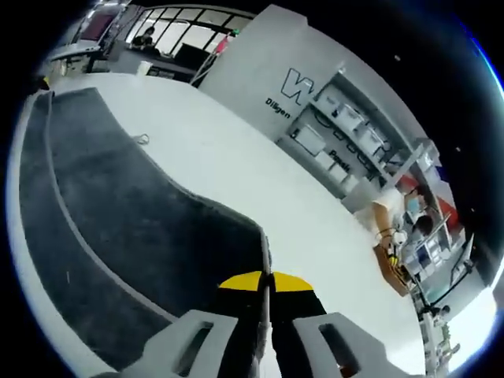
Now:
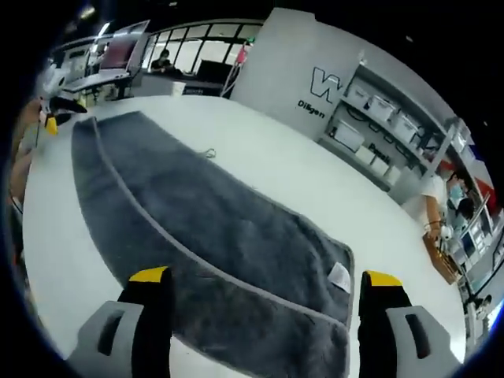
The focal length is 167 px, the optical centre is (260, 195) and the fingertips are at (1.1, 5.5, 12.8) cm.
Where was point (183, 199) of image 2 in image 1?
[98, 188]
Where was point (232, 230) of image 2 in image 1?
[138, 226]
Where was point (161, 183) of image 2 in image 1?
[84, 169]
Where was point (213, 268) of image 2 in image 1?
[104, 266]
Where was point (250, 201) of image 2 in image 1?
[166, 194]
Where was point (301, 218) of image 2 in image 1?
[221, 212]
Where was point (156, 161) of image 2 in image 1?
[89, 144]
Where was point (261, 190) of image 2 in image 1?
[187, 183]
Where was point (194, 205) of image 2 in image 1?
[108, 194]
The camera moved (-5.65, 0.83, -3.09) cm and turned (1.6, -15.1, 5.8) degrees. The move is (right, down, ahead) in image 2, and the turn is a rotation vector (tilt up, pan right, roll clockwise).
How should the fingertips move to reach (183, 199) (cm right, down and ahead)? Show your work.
In image 1: (98, 188)
Lens distortion: too large to triangulate
Depth by eye ≈ 21.8 cm
Right of the camera ≈ -11.0 cm
Down from the camera ≈ 0.5 cm
Offset = (right, down, depth) - fingertips = (-11.0, 0.5, 21.8) - (1.1, 5.5, 12.8) = (-12.1, -5.0, 9.0) cm
Would the fingertips close on that exact spot? no
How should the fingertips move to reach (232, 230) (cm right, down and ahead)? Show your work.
In image 1: (138, 226)
Lens distortion: too large to triangulate
Depth by eye ≈ 21.3 cm
Right of the camera = (x - centre x) × depth / focal length = (232 - 260) × 21.3 / 167 = -3.6 cm
Down from the camera = (y - centre y) × depth / focal length = (230 - 195) × 21.3 / 167 = 4.5 cm
Offset = (right, down, depth) - fingertips = (-3.6, 4.5, 21.3) - (1.1, 5.5, 12.8) = (-4.7, -1.0, 8.5) cm
Would the fingertips close on that exact spot? no
